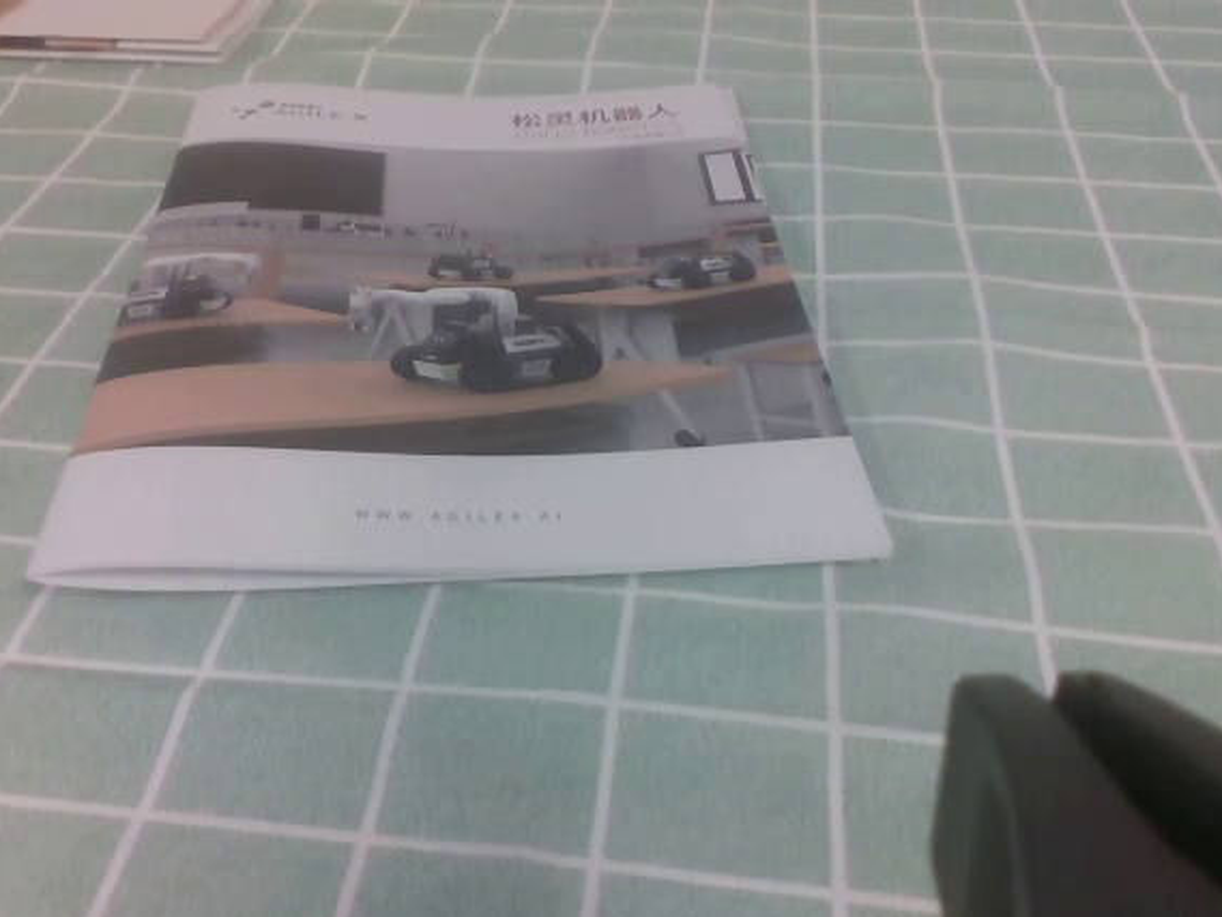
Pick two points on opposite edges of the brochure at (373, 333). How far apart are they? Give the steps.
Real span ≈ 20.5 cm
Opposite edges: (113, 339), (809, 323)
Span in pixels = √((809 - 113)² + (339 - 323)²) = 696 px
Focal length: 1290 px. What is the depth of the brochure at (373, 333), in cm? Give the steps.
Depth = focal length · real span / span in pixels = 1290 · 20.5 / 696 = 38.0 cm
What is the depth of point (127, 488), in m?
0.333
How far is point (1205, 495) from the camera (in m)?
0.326
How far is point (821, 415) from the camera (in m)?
0.353
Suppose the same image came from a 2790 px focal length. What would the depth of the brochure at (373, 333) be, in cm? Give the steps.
Depth = focal length · real span / span in pixels = 2790 · 20.5 / 696 = 82.2 cm
